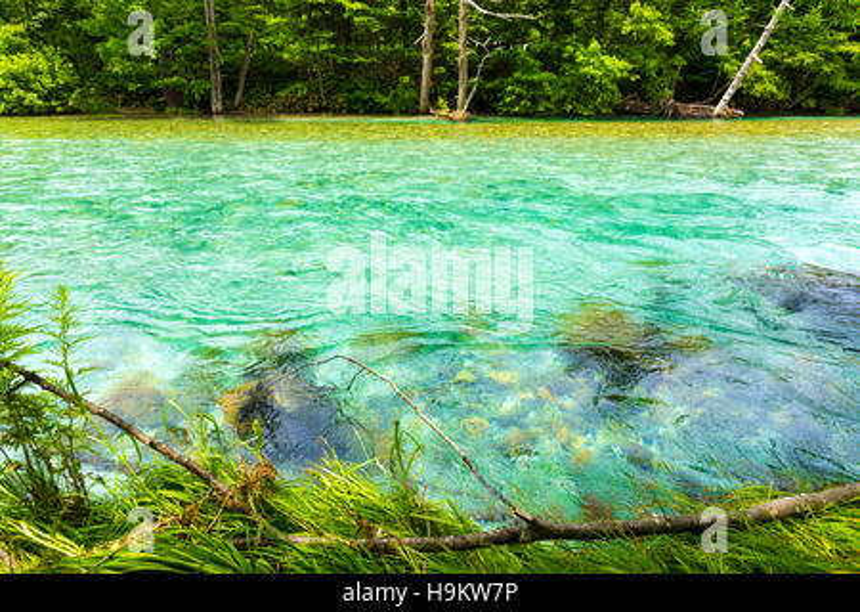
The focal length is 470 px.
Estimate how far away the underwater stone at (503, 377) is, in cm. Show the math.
Endpoints: (488, 376), (519, 378)
Actual size ≈ 20.4 cm
Size in the image = √((519 − 488)² + (378 − 376)²) = 31 px
Distance from the camera = focal length × actual size ÷ size in the image = 470 × 20.4 ÷ 31 = 309.3 cm
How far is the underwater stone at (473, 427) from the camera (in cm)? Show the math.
Endpoints: (461, 425), (489, 425)
Actual size ≈ 15.2 cm
Size in the image = 489 − 461 = 28 px
Distance from the camera = focal length × actual size ÷ size in the image = 470 × 15.2 ÷ 28 = 255.1 cm
